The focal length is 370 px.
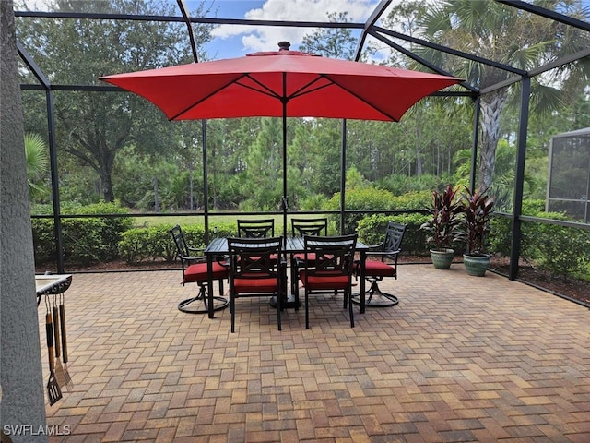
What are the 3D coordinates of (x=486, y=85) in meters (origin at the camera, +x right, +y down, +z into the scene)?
(3.04, -2.16, 5.87)

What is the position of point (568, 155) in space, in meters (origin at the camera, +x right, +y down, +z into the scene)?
(3.30, -0.80, 4.45)

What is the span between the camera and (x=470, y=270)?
543cm

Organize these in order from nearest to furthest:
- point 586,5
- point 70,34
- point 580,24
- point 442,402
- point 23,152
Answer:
1. point 23,152
2. point 442,402
3. point 580,24
4. point 586,5
5. point 70,34

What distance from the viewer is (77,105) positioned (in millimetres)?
6648

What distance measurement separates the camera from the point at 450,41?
20.0 feet

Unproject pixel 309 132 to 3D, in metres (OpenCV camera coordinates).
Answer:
(0.30, -1.89, 7.82)

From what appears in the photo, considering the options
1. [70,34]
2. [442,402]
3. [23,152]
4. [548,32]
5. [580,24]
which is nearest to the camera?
[23,152]

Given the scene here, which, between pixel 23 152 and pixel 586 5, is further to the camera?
pixel 586 5

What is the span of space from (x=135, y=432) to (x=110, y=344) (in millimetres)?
1289

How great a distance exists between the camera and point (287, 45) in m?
3.52

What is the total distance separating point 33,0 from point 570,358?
30.3 feet

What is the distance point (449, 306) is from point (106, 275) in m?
4.69

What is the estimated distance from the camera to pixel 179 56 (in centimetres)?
727

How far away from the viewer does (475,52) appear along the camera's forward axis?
6074 millimetres

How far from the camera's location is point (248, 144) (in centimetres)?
748

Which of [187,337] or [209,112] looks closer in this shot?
[187,337]

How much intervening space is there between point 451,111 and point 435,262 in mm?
2681

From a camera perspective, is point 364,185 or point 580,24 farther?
point 364,185

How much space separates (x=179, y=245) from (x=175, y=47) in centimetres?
504

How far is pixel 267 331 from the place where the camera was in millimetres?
3361

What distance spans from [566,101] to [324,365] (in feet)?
14.3

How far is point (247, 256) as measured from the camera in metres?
3.32
